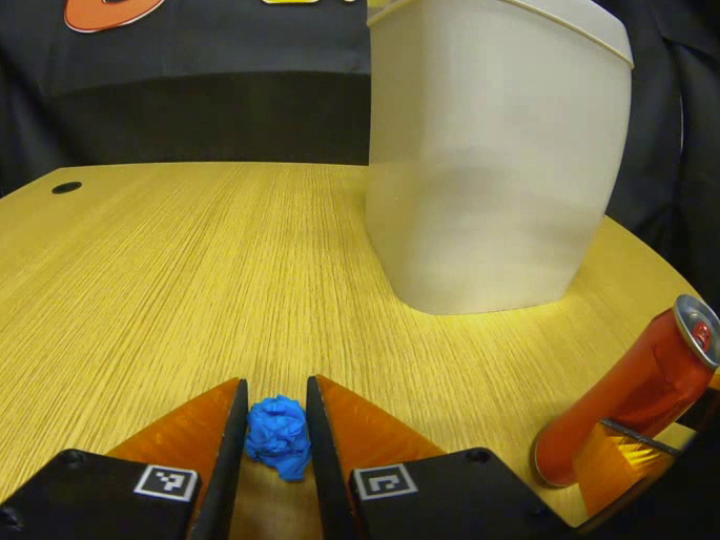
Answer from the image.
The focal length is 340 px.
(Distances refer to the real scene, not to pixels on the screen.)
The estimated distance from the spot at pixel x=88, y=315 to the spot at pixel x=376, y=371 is 0.193 m.
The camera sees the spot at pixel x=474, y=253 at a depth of 0.217 m.
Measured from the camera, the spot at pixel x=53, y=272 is 0.192 m away.
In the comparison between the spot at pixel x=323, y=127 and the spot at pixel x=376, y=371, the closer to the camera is the spot at pixel x=376, y=371.
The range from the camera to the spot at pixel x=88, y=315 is 0.170 m.
